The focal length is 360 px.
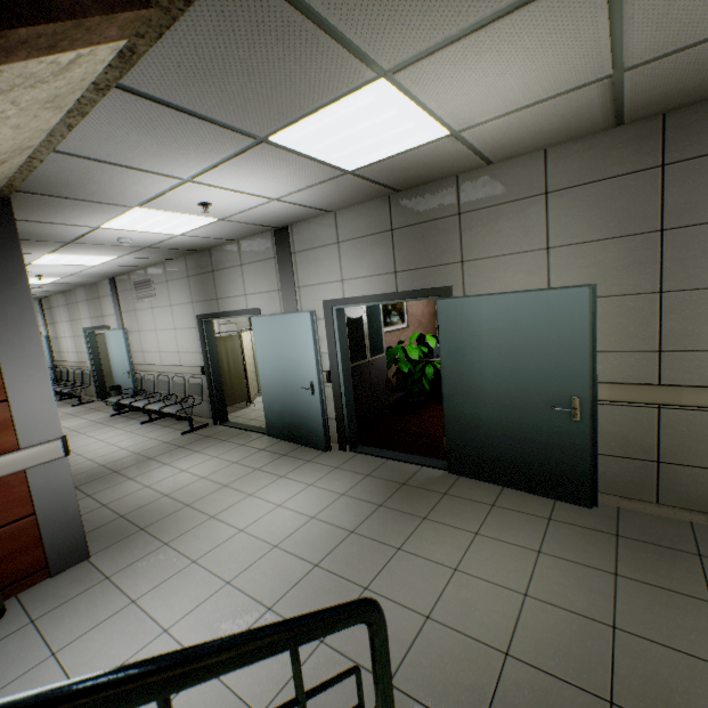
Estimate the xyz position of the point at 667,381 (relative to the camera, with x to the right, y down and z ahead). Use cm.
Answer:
(262, 23, 303)

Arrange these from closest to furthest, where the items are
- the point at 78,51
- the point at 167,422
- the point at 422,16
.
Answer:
the point at 78,51, the point at 422,16, the point at 167,422

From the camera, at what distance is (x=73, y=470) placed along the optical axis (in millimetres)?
5628

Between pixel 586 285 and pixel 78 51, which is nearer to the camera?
pixel 78 51

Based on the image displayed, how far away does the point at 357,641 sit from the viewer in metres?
2.29

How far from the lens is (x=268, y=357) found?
580 cm

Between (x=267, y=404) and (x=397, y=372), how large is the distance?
2.60m

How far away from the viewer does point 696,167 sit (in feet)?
8.95

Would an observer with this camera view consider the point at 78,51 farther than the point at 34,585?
No

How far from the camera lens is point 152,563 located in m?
3.24

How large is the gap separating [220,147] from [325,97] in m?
0.93

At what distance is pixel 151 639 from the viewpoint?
2.46m

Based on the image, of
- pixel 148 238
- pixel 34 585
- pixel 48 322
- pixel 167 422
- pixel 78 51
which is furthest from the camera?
pixel 48 322

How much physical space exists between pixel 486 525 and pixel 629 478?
138cm

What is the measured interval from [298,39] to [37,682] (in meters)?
3.87

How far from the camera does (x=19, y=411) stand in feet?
9.93

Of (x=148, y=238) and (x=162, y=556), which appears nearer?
(x=162, y=556)

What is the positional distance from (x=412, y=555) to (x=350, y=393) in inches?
101

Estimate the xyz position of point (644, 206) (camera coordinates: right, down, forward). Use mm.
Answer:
(2347, -1184, 2938)

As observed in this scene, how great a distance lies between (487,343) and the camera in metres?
3.72

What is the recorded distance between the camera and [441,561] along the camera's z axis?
9.53ft

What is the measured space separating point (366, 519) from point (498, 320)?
2.35m

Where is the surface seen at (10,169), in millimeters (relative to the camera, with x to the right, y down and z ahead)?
(-2196, -1182, 2361)
